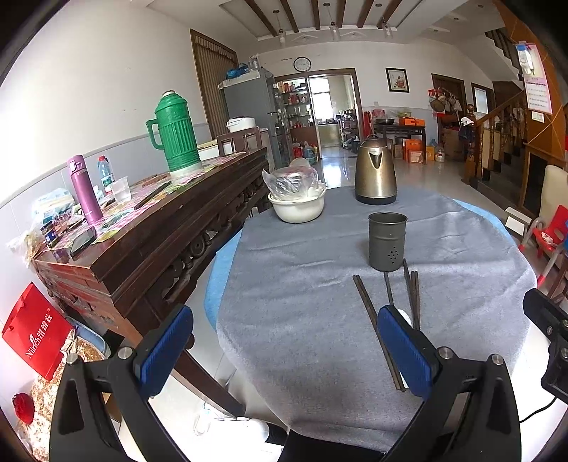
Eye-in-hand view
Input: is there a dark wooden sideboard here
Output: Yes.
Input: Give the pixel coordinates of the green thermos.
Output: (178,135)
Input: Does the grey metal utensil holder lie beyond 800 mm of the camera?
Output: No.
Input: Measure the straight-line distance from point (396,387) to point (293,414). Tell me briefly.
Output: Close to 140 mm.
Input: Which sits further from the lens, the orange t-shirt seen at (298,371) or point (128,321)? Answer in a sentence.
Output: I'd need a view that shows the orange t-shirt, and this one doesn't.
Input: what depth is point (294,323) at
Tell me briefly.
Output: Estimated at 346 mm.
